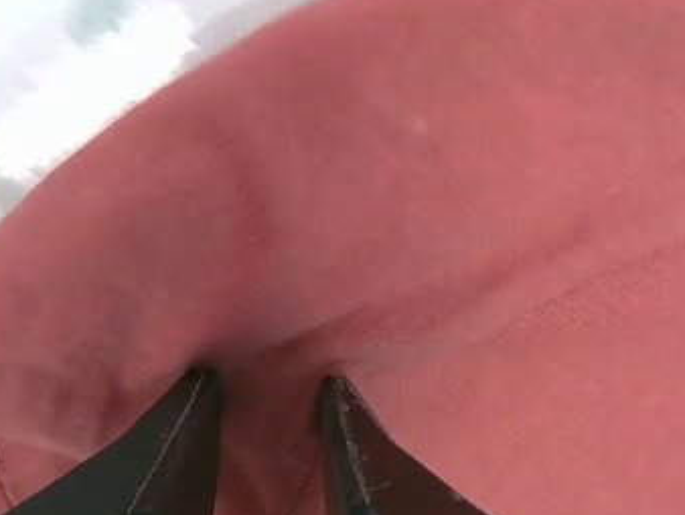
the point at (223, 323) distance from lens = 140 mm
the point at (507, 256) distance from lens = 140 mm
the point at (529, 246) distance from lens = 139 mm
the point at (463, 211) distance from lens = 136 mm
